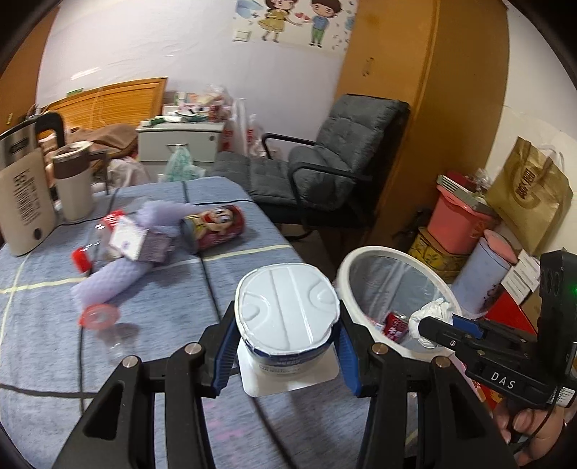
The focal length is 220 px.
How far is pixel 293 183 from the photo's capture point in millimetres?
584

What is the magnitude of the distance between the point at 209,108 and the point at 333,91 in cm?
80.4

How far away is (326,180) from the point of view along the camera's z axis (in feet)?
2.126

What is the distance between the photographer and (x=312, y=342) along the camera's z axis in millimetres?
80

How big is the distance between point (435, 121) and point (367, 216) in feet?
1.509

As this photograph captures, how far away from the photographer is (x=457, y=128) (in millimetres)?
564

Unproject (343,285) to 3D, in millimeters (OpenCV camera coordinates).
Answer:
(80, 51, 294)

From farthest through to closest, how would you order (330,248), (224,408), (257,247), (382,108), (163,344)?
1. (330,248)
2. (382,108)
3. (257,247)
4. (163,344)
5. (224,408)

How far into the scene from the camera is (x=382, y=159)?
0.707 metres

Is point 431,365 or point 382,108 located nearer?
point 431,365

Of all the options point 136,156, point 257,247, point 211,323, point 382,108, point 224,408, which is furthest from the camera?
point 136,156

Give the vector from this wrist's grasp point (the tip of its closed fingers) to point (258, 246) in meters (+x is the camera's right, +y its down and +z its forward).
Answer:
(-0.040, -0.037, 0.194)

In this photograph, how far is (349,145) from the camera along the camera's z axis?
2.125ft

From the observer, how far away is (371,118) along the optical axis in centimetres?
55.4

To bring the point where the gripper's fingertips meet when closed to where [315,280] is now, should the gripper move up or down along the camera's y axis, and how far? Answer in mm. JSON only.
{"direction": "up", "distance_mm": 20}

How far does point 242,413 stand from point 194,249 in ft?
0.665

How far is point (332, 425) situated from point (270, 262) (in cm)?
21.7

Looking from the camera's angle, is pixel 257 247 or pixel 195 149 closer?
pixel 257 247

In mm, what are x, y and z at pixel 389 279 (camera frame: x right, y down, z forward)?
(212, 63, 415)

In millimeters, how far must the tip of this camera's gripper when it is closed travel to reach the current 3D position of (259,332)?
49

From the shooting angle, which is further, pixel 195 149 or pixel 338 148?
pixel 195 149

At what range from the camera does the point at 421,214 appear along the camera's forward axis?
0.781 metres

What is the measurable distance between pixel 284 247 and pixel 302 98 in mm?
1240

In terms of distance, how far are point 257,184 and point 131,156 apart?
2.322 feet

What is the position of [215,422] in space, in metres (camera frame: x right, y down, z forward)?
(-0.056, 0.140, 0.130)

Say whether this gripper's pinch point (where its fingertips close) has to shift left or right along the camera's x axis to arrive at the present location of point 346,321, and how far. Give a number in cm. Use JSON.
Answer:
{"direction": "right", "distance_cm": 2.7}

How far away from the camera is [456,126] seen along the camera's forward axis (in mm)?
558
